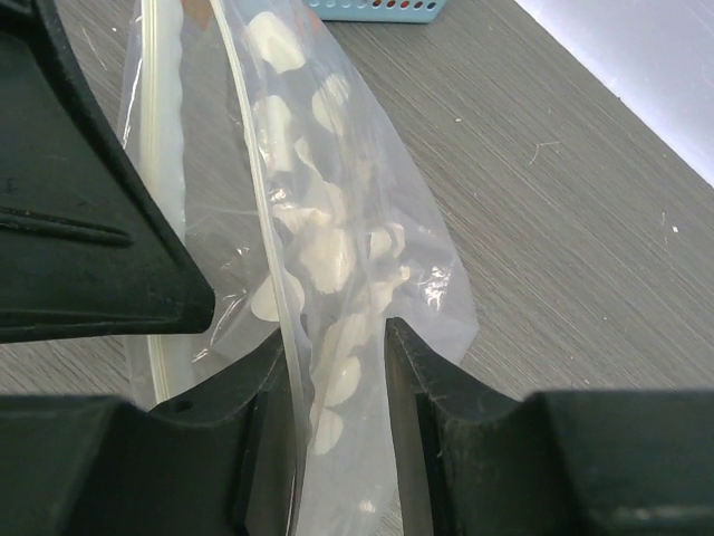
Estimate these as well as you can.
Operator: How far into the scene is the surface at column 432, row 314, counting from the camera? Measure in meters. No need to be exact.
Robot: 0.31
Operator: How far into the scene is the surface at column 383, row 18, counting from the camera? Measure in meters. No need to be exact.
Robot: 0.40
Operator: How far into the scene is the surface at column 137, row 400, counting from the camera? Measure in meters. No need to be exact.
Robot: 0.24
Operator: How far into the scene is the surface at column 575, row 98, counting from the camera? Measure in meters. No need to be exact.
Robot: 0.47
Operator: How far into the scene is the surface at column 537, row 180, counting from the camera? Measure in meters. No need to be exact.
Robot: 0.40
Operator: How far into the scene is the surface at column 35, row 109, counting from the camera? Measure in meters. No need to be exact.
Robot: 0.09
